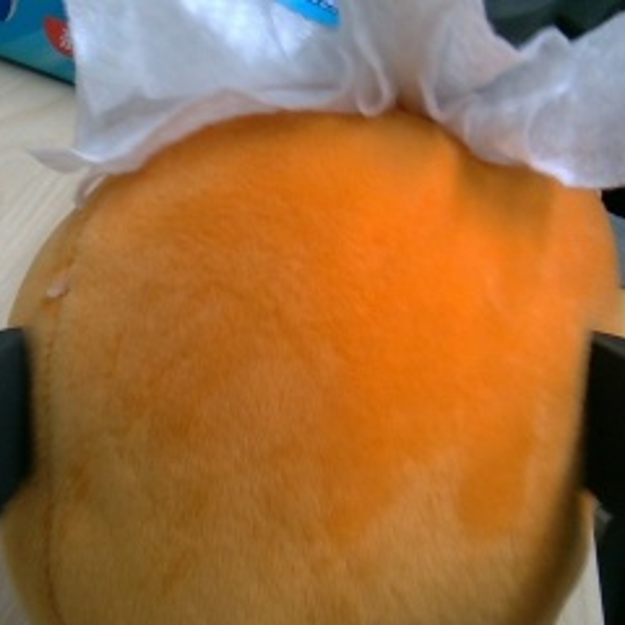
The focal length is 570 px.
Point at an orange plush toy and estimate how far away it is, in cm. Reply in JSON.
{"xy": [319, 292], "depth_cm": 7.1}
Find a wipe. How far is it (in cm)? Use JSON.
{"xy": [571, 110], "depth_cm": 7.8}
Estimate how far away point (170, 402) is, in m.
0.071
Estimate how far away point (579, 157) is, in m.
0.080
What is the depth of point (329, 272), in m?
0.072
